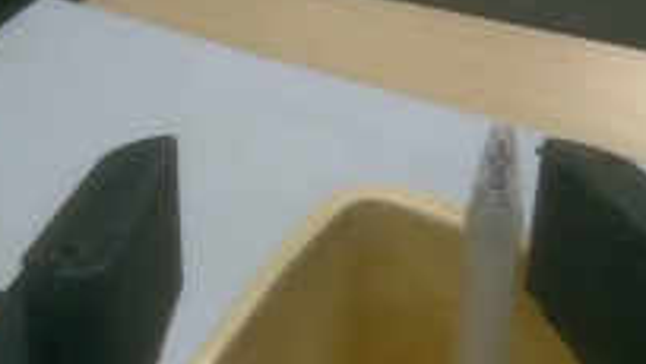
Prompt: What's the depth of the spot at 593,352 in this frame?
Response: approximately 8.8 cm

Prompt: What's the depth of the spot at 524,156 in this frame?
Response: approximately 31.2 cm

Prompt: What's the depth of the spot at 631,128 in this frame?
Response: approximately 33.8 cm

